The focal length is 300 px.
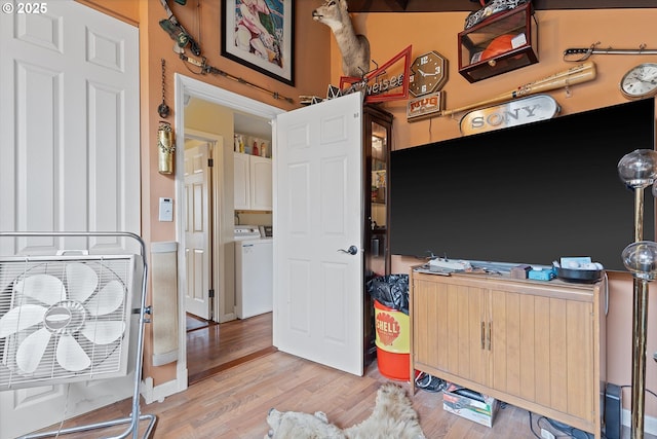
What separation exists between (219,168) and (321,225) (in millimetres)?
1819

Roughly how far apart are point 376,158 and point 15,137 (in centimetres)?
230

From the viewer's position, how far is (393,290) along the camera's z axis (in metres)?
2.22

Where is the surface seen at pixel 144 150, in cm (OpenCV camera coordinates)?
(-125, -47, 202)

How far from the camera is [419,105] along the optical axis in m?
2.48

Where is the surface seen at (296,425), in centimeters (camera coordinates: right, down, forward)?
(-18, 112, 162)

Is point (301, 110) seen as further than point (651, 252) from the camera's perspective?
Yes

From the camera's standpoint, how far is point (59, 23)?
174cm

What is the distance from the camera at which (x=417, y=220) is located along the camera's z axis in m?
2.20

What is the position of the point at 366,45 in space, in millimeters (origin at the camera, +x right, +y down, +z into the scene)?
(375, -1689, 2896)

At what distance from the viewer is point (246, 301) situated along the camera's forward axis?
12.0 ft

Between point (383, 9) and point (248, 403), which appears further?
point (383, 9)

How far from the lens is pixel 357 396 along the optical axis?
6.59 feet

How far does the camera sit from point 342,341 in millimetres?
2344

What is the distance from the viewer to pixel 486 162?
189 cm

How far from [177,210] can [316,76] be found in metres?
2.02

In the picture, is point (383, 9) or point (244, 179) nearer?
point (383, 9)

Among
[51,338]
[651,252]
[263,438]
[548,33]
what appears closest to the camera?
[651,252]

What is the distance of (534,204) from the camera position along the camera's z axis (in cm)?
170

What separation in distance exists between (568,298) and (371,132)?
5.61 feet

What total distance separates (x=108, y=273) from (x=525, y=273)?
2.15 m

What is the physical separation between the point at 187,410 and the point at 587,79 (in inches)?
124

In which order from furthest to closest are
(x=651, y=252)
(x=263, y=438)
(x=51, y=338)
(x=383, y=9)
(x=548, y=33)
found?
(x=383, y=9) → (x=548, y=33) → (x=263, y=438) → (x=51, y=338) → (x=651, y=252)
